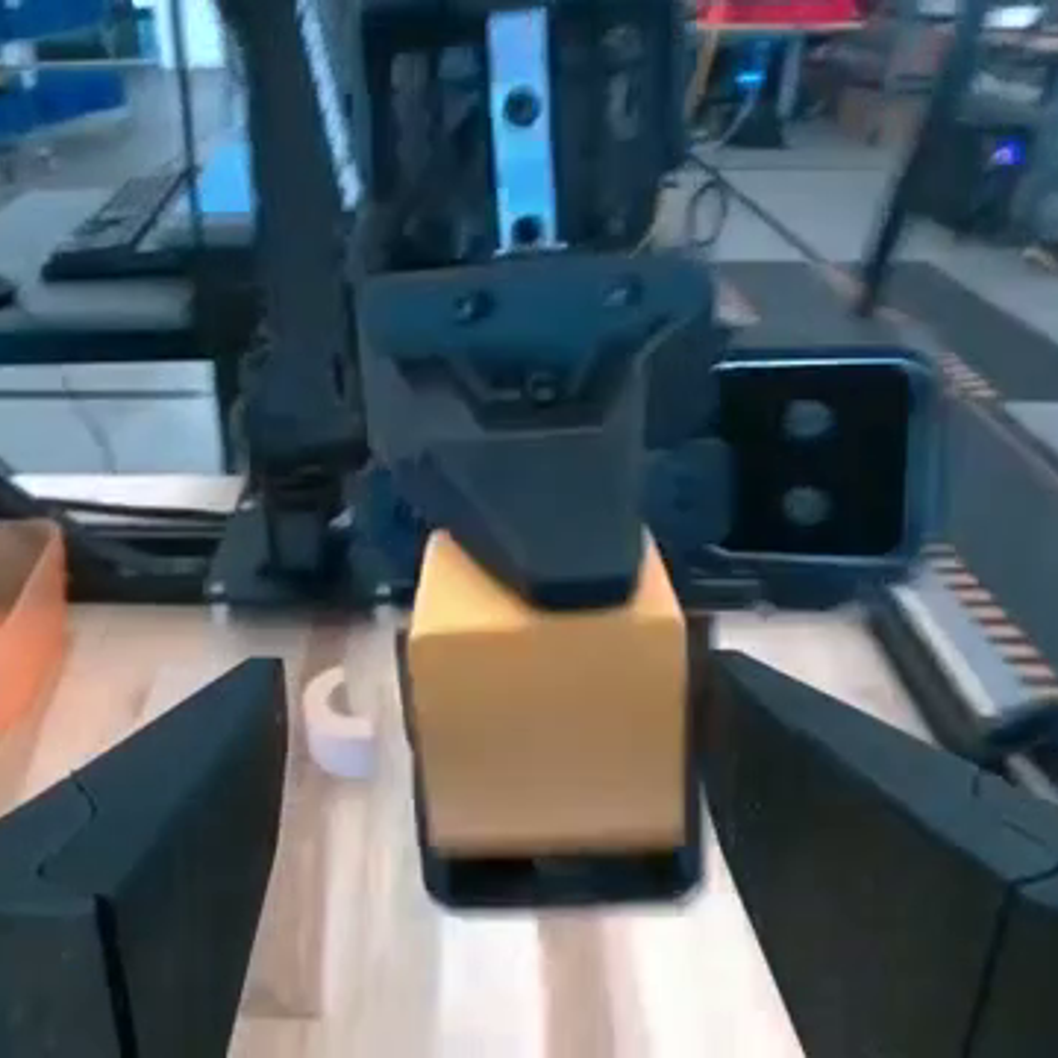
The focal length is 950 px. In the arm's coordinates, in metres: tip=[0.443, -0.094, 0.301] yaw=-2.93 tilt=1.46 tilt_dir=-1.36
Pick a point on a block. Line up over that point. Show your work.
Block: pixel (545, 706)
Spot straight below the gripper: (492, 697)
Error right in the picture: about 0.006 m
Error up in the picture: about -0.001 m
Picture right, in the arm's axes = (cos(yaw), sin(yaw)) = (cos(-2.93), sin(-2.93)) = (-0.978, -0.210)
Picture up, in the arm's axes = (-sin(yaw), cos(yaw)) = (0.210, -0.978)
Move = error right * picture right + error up * picture up = 0.006 * (-0.978, -0.210) + (-0.001) * (0.210, -0.978) = (-0.006, 0.000) m
New position = tip + move = (0.443, -0.094) + (-0.006, 0.000) = (0.437, -0.094) m
Distance to move = sqrt((-0.006)^2 + 0.000^2) = 0.006 m
Lined up already (within 0.02 m)? 0.006 < 0.02, so yes
